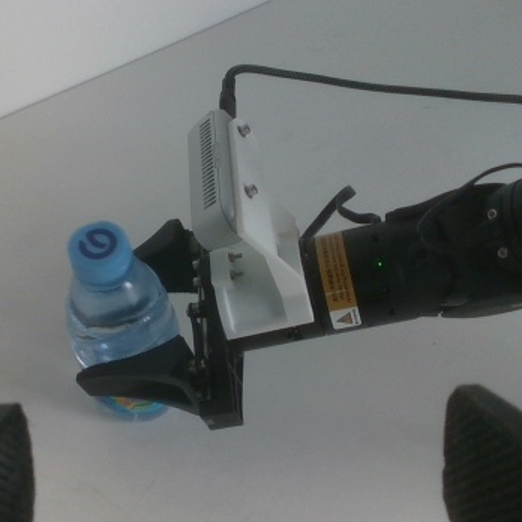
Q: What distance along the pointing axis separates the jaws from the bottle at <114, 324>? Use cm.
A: 22.6 centimetres
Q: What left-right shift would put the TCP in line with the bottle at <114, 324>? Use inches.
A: Left by 2.4 inches
